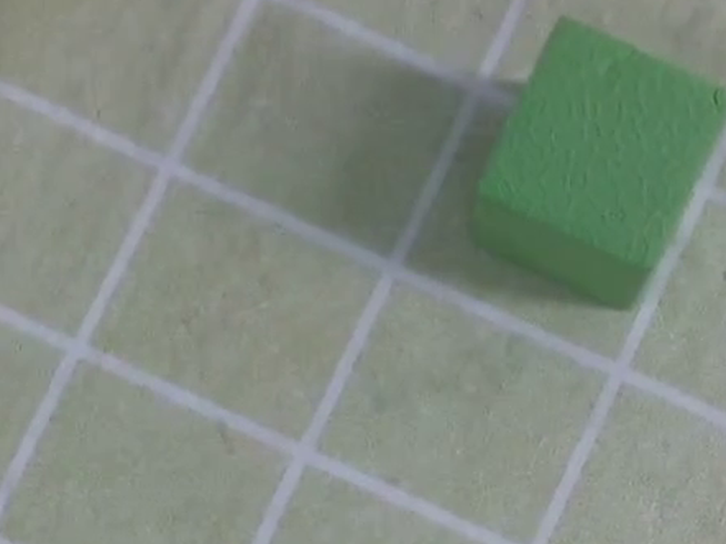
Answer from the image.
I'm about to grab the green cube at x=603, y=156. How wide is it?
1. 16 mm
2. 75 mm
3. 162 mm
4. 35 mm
4
